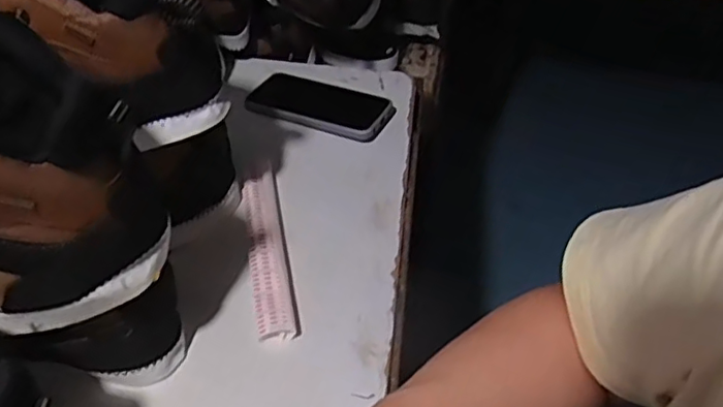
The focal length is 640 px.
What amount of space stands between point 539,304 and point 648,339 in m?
0.083

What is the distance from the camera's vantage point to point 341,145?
0.697m

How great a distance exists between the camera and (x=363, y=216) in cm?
61.3

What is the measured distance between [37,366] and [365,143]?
38.6 cm

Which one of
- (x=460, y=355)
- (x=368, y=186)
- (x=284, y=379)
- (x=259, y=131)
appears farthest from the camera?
(x=259, y=131)

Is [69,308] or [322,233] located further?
[322,233]

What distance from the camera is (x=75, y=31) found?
16.98 inches

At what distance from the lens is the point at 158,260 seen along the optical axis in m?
0.412

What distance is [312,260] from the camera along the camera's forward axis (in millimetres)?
567

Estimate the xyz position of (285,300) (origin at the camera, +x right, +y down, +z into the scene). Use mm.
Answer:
(-61, 77, 510)

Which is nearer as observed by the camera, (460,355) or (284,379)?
(460,355)

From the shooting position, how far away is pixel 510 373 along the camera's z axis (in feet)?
1.141

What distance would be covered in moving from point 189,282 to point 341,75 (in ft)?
1.199

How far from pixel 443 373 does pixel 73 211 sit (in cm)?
21.9

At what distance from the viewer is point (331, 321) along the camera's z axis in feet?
1.683

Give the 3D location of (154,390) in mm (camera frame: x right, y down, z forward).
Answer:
(-147, 133, 453)

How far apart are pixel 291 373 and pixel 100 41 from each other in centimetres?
27.1

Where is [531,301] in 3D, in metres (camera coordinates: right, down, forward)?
(0.104, 0.060, 0.392)

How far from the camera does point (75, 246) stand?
35.7cm

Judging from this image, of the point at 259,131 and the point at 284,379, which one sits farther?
the point at 259,131

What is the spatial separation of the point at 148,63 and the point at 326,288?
0.228 meters

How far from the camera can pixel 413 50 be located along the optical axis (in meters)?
0.991

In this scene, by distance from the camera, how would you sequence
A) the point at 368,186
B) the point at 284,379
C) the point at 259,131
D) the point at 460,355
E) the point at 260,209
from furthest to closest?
the point at 259,131 → the point at 368,186 → the point at 260,209 → the point at 284,379 → the point at 460,355
